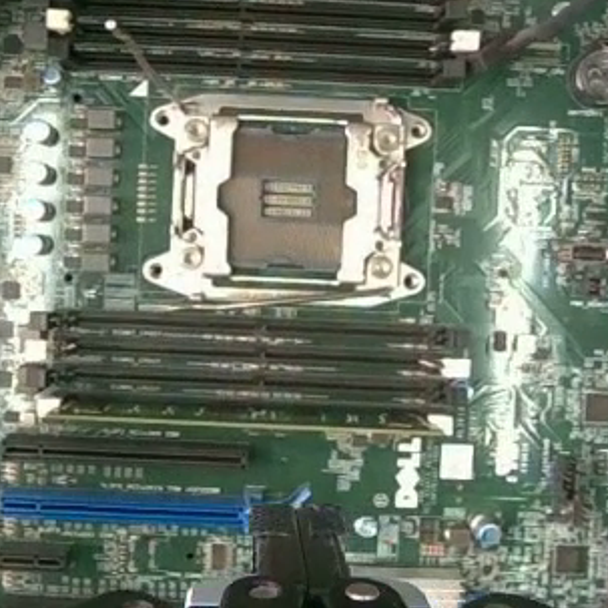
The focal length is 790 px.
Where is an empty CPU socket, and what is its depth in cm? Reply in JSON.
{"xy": [285, 199], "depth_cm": 29.0}
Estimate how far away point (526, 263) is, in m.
0.294
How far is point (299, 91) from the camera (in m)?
0.293
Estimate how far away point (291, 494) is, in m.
0.295
